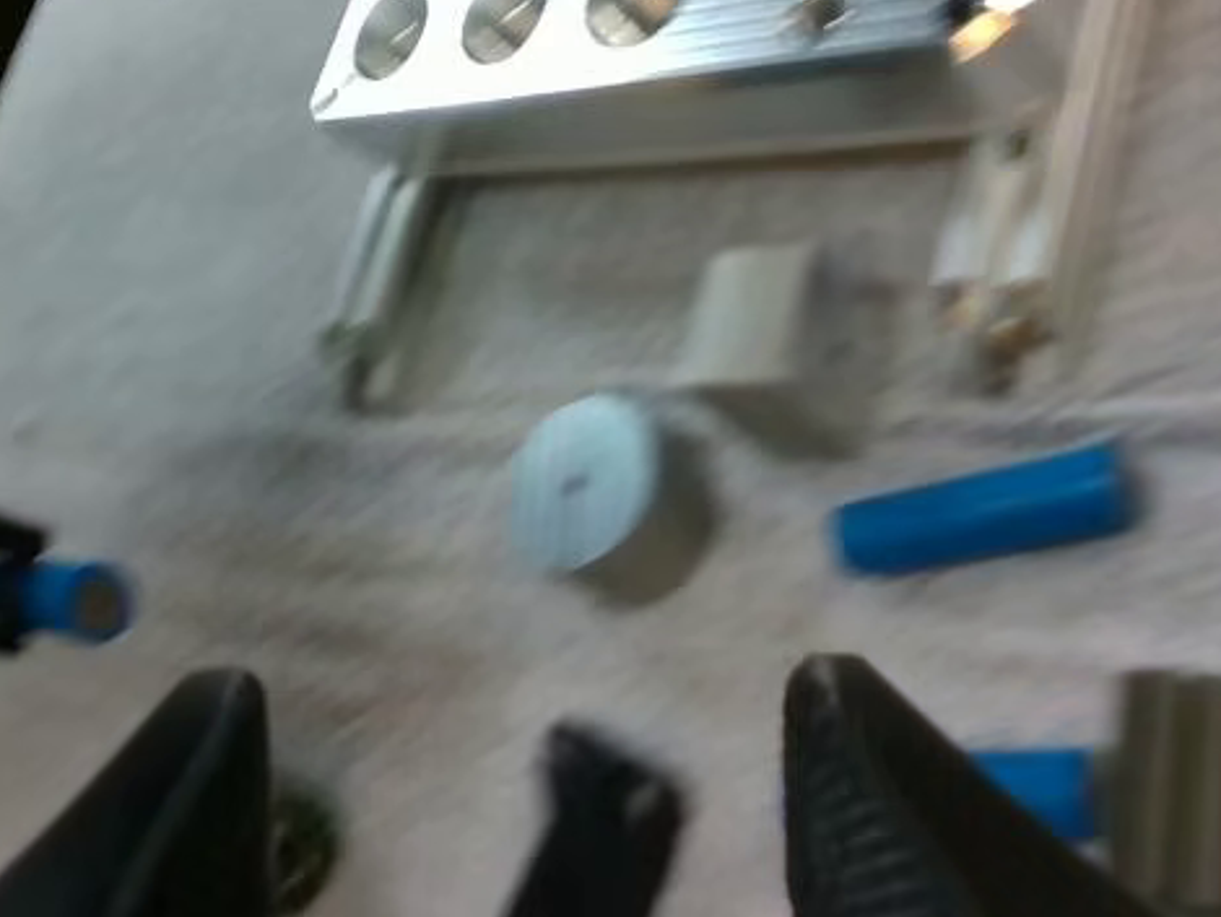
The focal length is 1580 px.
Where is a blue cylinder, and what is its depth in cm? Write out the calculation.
Position in the image: (1066, 497)
Edge pixels: (835, 552), (1126, 484)
Size in the image = sqrt((1126 - 835)^2 + (552 - 484)^2) = 299 px
Actual size ≈ 6.5 cm
Depth = focal length * actual size / size in the image = 1580 * 6.5 / 299 = 34.3 cm
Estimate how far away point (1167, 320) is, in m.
0.350
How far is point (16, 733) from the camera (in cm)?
59.1
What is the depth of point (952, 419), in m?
0.374
